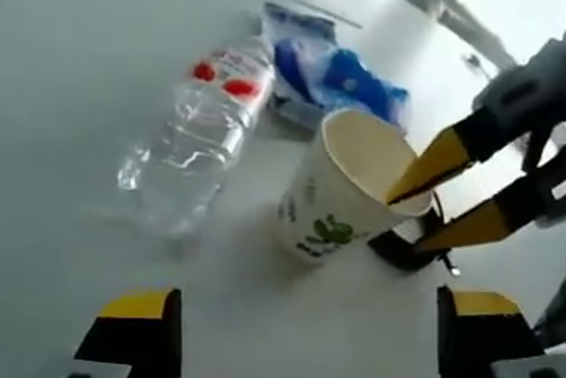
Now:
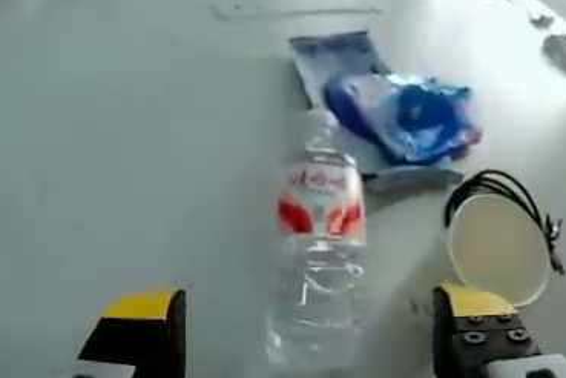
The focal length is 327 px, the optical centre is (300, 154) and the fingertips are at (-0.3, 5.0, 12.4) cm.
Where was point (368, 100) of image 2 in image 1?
[309, 55]
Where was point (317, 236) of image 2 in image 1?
[213, 87]
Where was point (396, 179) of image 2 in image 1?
[306, 115]
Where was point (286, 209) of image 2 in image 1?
[197, 67]
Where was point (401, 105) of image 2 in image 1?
[334, 64]
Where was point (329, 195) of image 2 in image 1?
[237, 71]
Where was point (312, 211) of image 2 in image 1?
[217, 72]
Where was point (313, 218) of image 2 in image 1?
[216, 75]
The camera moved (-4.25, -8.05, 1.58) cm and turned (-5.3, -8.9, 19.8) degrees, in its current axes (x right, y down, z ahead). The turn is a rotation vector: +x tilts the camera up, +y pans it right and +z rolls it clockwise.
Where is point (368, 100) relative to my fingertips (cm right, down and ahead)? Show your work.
In image 1: (309, 55)
Lens distortion: small
Corrected for the turn = (309, 55) rotated by (5.3, 8.9, -19.8) degrees = (319, 15)
Shift in y = 15 - 100 = -85 px
Pixels from centre = 15 - 154 = -139 px
Depth = (focal length * move down - pixels from centre * move ahead) / shift = (327 * (-8.05) - (-139) * 1.58) / (-85) = (-2632.35 - (-219.62)) / (-85) = -2412.73 / (-85) = 28.4 cm
Right of the camera: about 6.1 cm
Down from the camera: about -4.8 cm
Offset = (right, down, depth) - fingertips = (6.1, -4.8, 28.4) - (-0.3, 5.0, 12.4) = (6.4, -9.8, 16.0) cm
Between the fingers? no
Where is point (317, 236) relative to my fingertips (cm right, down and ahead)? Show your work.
In image 1: (213, 87)
Lens distortion: small
Corrected for the turn = (213, 87) rotated by (5.3, 8.9, -19.8) degrees = (241, 83)
Shift in y = 83 - 236 = -153 px
Pixels from centre = 83 - 154 = -71 px
Depth = (focal length * move down - pixels from centre * move ahead) / shift = (327 * (-8.05) - (-71) * 1.58) / (-153) = (-2632.35 - (-112.18)) / (-153) = -2520.17 / (-153) = 16.5 cm
Right of the camera = (x - centre x) * depth / focal length = (317 - 300) * 16.5 / 327 = 0.9 cm
Down from the camera = (y - centre y) * depth / focal length = (236 - 154) * 16.5 / 327 = 4.1 cm
Offset = (right, down, depth) - fingertips = (0.9, 4.1, 16.5) - (-0.3, 5.0, 12.4) = (1.2, -0.9, 4.1) cm
Between the fingers? no
